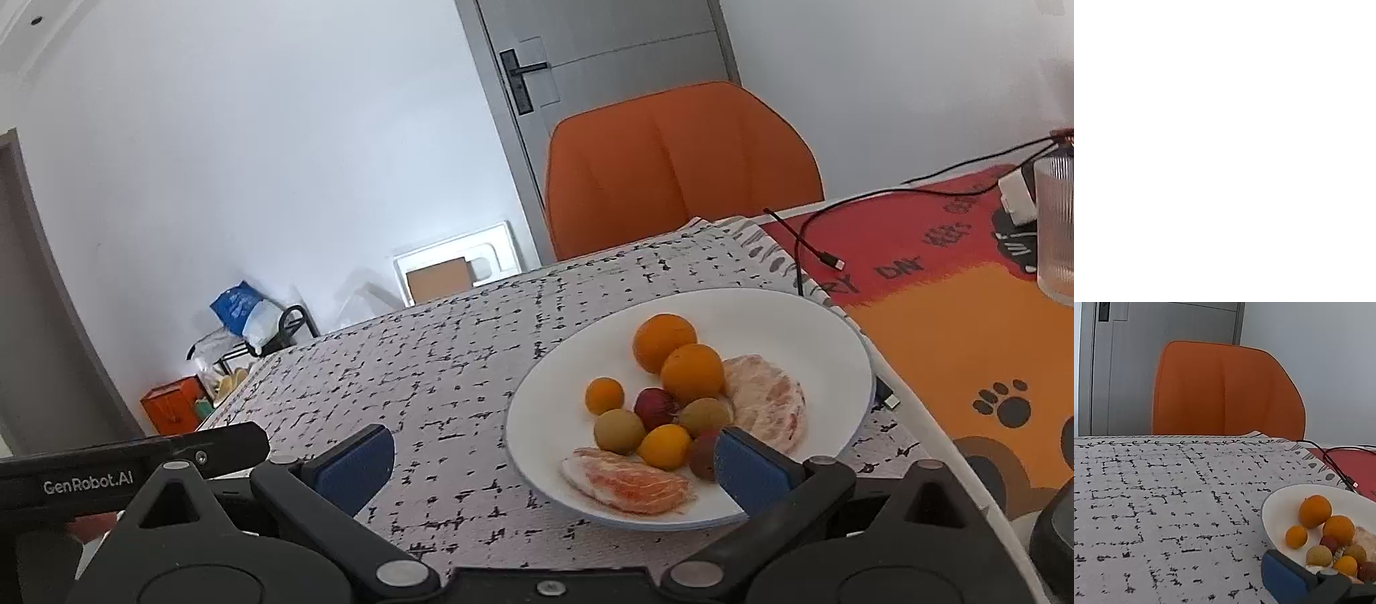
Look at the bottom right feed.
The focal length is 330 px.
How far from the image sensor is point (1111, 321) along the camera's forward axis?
148.9 cm

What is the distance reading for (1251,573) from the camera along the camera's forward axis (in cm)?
30.0

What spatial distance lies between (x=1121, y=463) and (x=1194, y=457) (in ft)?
0.375

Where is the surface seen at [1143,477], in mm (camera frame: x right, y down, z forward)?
(-108, 32, 426)

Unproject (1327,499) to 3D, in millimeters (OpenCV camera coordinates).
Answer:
(135, 57, 410)

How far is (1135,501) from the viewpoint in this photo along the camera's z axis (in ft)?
1.210

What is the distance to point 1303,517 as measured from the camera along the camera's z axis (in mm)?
375

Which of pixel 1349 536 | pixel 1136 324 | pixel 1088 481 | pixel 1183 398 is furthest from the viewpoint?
pixel 1136 324

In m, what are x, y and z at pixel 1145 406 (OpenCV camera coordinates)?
(-0.433, -0.260, 1.755)

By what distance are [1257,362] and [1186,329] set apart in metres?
0.889

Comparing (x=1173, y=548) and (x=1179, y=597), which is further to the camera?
(x=1173, y=548)

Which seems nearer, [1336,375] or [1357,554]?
[1357,554]

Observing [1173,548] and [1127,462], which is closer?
[1173,548]

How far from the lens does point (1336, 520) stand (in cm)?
35.1

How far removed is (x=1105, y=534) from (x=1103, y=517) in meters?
0.029

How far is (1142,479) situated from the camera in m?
0.422

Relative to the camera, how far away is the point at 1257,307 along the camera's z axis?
1.629 metres

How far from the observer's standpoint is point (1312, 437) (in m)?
1.333

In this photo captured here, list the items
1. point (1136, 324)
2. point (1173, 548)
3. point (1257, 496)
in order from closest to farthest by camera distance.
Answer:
1. point (1173, 548)
2. point (1257, 496)
3. point (1136, 324)

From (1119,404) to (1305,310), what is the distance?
3.494 feet

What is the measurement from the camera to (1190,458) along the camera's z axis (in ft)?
1.647

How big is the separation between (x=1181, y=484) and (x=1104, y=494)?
0.104 m

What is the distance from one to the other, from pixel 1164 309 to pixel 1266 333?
542 millimetres
